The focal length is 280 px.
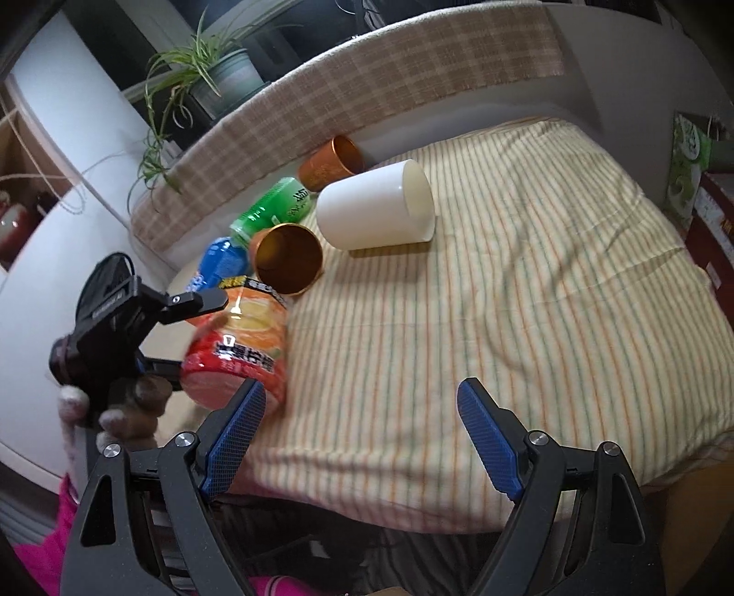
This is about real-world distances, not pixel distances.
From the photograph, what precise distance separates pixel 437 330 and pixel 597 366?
114 mm

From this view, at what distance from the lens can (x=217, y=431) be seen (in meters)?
0.07

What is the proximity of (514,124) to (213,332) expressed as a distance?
0.43 metres

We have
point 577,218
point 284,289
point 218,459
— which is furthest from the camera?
point 284,289

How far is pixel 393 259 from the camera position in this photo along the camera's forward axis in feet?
0.84

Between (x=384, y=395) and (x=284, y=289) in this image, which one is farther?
(x=284, y=289)

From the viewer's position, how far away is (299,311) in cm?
27.7

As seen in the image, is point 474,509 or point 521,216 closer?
point 474,509

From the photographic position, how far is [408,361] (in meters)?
0.19

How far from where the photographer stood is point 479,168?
0.27 m

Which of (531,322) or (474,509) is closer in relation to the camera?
(474,509)

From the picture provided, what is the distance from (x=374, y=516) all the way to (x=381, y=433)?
0.06m

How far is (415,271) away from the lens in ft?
0.78

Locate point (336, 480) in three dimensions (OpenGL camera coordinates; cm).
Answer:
(-1.7, -11.7, -16.0)

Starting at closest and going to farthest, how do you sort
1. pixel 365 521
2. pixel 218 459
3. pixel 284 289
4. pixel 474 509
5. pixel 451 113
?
pixel 218 459
pixel 474 509
pixel 365 521
pixel 284 289
pixel 451 113

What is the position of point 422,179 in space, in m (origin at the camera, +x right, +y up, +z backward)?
(0.055, 0.113, -0.235)

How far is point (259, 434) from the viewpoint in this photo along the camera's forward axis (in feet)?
0.70

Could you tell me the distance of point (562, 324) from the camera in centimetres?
14.6

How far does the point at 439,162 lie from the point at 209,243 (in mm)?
522

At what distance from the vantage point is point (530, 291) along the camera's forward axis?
6.73 inches

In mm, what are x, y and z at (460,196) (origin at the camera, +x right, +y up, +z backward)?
(101, 110, -263)

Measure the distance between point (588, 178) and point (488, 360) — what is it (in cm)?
21.9

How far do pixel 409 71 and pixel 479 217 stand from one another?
24.5 cm
